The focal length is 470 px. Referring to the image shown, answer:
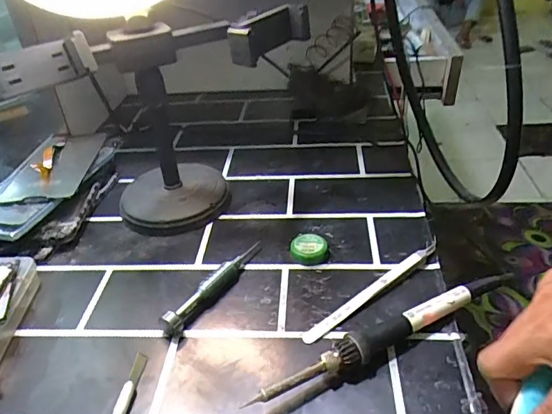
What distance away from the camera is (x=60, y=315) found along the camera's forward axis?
0.367m

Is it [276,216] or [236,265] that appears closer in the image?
[236,265]

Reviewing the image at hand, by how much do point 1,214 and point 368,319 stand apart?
0.331 meters

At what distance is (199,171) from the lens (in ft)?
1.604

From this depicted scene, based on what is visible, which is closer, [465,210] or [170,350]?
[170,350]

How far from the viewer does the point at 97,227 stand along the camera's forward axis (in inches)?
17.85

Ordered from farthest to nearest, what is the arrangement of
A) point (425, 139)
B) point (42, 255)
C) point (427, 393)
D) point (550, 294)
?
1. point (425, 139)
2. point (42, 255)
3. point (427, 393)
4. point (550, 294)

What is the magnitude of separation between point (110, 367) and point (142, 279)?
8.7 cm

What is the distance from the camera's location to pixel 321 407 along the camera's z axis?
0.288 m

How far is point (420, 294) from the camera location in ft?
1.188

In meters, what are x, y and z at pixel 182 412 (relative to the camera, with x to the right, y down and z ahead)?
(-0.058, 0.127, 0.290)

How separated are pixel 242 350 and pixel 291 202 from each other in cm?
17.6

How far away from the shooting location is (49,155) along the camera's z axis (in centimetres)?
49.7

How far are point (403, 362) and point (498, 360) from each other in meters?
0.072

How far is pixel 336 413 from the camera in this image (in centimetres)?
28.4

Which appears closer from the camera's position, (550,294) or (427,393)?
(550,294)

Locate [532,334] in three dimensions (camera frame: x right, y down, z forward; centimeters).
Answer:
(13.5, 6.7, 24.7)

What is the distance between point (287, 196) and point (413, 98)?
55.4 cm

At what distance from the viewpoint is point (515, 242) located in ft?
5.035

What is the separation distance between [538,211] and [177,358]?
1.609 metres

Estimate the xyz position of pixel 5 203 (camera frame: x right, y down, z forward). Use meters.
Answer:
(-0.250, -0.004, 0.434)

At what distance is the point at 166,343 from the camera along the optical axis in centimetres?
33.7

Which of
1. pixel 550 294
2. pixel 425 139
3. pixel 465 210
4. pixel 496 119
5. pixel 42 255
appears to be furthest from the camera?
pixel 496 119
